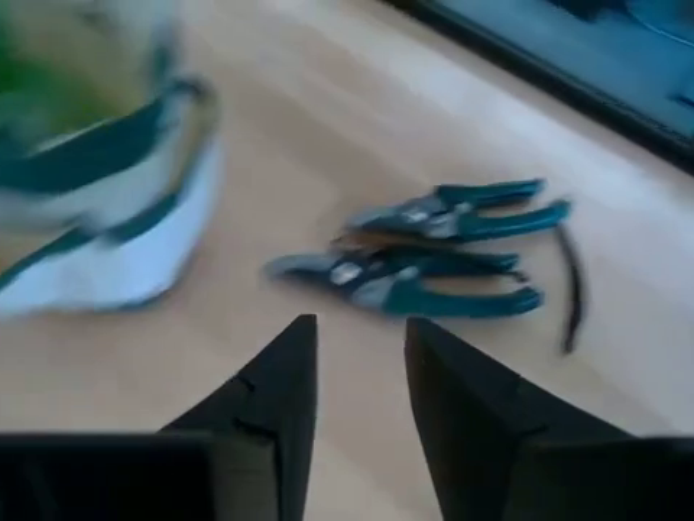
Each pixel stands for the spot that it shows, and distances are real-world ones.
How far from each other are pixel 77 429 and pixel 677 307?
0.373m

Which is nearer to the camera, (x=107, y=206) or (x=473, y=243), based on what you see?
(x=107, y=206)

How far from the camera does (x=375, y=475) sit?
22.7cm

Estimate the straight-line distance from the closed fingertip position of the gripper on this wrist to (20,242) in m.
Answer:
0.146

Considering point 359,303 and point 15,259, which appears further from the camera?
point 359,303

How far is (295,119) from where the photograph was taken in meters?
0.361

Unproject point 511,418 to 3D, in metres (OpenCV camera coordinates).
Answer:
(0.022, 0.021, 0.064)

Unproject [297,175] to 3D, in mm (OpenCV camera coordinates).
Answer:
(-36, -60, 329)

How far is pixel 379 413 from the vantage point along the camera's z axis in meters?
0.246

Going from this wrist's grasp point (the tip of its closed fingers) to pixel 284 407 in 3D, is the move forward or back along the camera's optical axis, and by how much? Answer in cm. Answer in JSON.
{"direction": "back", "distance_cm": 4.6}

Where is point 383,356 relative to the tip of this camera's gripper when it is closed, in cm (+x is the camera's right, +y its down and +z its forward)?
(1.6, 3.6, 15.5)

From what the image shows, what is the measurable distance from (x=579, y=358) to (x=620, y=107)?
10.57 inches

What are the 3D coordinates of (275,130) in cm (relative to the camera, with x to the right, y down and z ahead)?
(-5.4, -9.8, 35.0)

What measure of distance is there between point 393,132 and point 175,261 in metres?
0.221

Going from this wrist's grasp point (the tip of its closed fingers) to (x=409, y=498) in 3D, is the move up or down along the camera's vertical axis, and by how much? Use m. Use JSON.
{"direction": "down", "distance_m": 0.095}

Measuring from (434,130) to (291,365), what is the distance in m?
0.341

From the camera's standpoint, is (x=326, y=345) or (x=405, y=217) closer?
(x=326, y=345)

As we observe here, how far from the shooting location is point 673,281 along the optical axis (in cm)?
34.2

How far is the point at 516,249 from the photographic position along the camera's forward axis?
32.9 cm

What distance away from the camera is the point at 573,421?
0.208ft

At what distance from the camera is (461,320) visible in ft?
0.943

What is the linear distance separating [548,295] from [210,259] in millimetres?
217

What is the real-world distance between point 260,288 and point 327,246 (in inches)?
2.07

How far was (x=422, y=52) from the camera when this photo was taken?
448mm

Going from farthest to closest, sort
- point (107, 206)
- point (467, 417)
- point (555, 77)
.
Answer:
1. point (555, 77)
2. point (107, 206)
3. point (467, 417)

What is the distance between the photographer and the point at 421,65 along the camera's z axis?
43.5cm

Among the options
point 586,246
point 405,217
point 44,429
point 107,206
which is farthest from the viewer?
point 586,246
